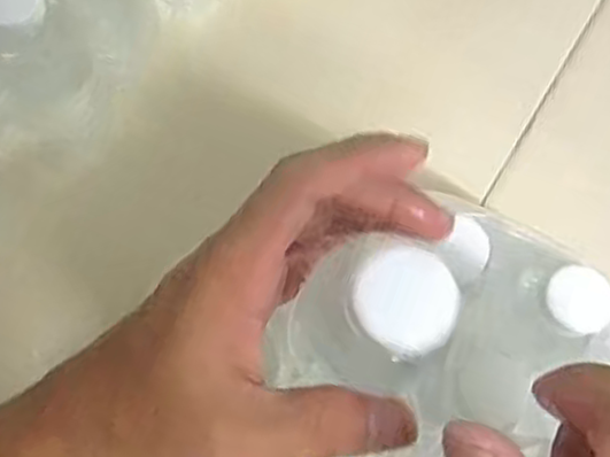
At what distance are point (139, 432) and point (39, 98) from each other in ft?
1.155

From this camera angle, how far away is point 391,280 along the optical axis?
0.785ft

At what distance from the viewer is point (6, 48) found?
518 mm

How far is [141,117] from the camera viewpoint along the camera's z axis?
23.57 inches

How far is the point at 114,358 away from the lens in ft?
0.922

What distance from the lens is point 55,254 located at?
1.948 ft

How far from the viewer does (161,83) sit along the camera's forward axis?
0.594m

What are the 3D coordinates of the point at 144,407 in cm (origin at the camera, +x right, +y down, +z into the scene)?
(-5.4, 5.9, 26.9)

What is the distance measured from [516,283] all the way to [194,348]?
0.661ft

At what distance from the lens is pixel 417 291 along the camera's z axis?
24.1 cm

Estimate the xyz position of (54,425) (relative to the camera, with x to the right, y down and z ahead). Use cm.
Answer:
(-8.7, 6.7, 27.7)

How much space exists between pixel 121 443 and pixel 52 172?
13.84 inches

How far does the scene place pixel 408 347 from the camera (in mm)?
241

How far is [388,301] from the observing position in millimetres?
239

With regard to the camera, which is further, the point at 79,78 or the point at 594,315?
the point at 79,78

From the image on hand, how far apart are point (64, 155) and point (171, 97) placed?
93mm

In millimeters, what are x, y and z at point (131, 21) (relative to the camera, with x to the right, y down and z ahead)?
(-127, -152, 565)

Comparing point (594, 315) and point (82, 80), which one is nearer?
point (594, 315)

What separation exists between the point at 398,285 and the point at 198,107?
40.1 centimetres

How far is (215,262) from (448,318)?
0.080 meters
